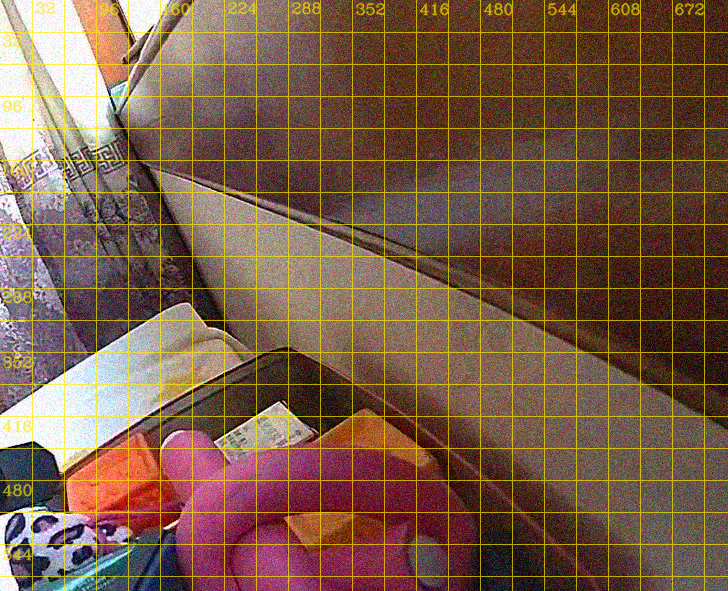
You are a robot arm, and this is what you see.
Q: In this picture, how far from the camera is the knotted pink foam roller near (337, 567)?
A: Approximately 9.7 centimetres
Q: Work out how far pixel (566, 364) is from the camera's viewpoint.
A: Approximately 12.6 centimetres
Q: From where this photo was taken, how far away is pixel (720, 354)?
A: Approximately 6.8 centimetres
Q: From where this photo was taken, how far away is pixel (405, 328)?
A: Approximately 21.0 centimetres
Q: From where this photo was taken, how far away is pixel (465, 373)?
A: Approximately 18.0 centimetres
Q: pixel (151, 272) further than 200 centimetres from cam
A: No
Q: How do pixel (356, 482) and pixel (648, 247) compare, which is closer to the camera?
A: Pixel (648, 247)
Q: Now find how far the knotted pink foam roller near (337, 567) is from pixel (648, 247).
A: Approximately 7.7 centimetres
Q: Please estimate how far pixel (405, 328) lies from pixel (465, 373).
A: Approximately 3.7 centimetres
